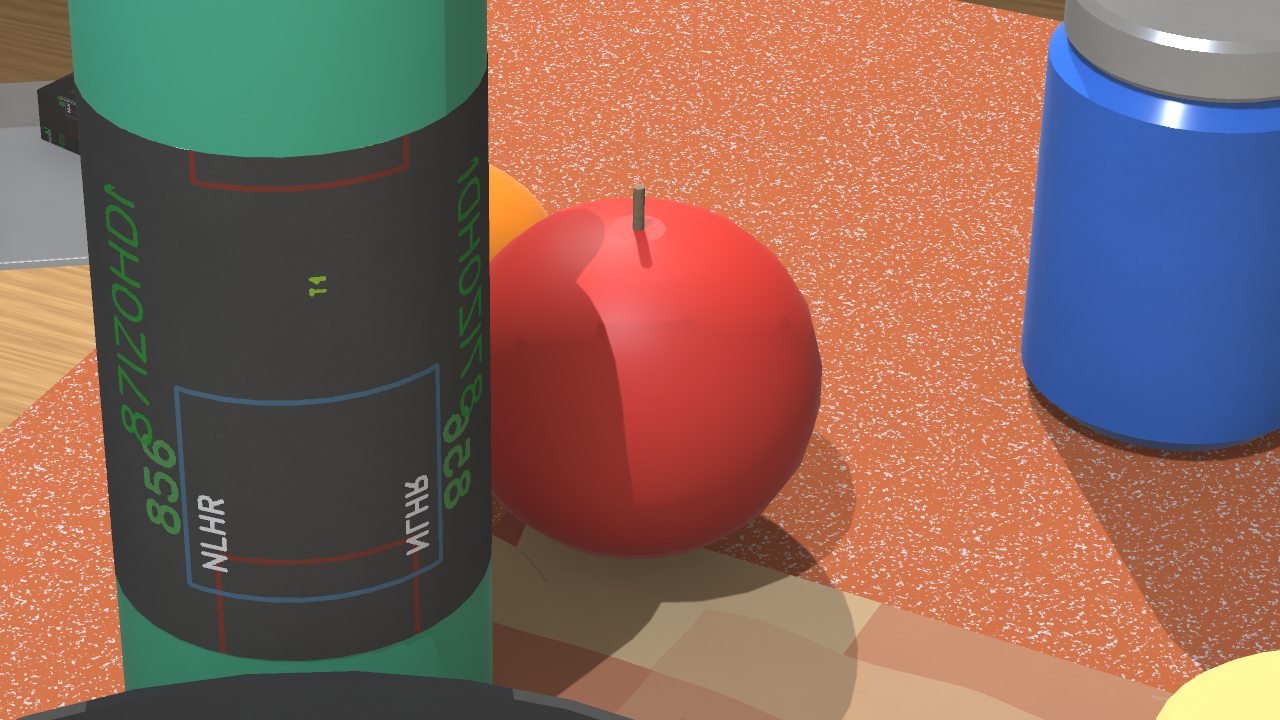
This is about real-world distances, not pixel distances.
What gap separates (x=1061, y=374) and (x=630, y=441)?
0.135 m

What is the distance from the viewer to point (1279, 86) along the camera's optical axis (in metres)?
0.725

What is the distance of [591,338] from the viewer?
689mm

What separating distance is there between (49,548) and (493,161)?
205mm

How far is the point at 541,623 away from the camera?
0.713m

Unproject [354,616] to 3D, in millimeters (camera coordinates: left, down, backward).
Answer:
(55, 49, -632)

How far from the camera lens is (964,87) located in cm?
93.4

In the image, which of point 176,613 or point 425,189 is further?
point 176,613

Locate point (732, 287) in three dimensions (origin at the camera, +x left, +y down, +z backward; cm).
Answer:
(-2.0, -1.5, -69.9)

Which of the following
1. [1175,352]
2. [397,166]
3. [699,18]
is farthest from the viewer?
[699,18]

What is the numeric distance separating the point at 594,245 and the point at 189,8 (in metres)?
0.159

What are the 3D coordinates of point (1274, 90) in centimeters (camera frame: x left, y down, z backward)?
(-14.0, -5.9, -72.5)

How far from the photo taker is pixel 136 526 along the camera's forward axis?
0.634 meters

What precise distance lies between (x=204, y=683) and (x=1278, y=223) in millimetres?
272

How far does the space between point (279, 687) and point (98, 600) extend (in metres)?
0.112

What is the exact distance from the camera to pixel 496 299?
706 millimetres

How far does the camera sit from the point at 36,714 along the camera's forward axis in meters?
0.611

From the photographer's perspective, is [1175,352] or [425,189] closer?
[425,189]

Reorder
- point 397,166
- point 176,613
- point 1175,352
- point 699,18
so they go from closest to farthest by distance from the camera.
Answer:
point 397,166 → point 176,613 → point 1175,352 → point 699,18

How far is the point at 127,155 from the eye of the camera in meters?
0.586

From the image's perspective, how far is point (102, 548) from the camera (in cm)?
73.7

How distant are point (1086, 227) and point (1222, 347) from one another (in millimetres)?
42
